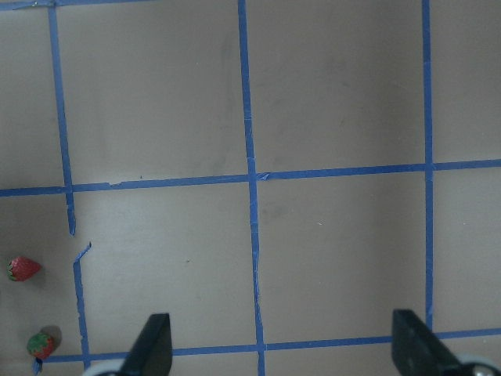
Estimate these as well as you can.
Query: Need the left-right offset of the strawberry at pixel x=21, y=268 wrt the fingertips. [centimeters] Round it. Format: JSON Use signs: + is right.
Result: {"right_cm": -31}
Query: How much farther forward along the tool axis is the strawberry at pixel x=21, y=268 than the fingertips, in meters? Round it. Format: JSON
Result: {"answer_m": 0.30}
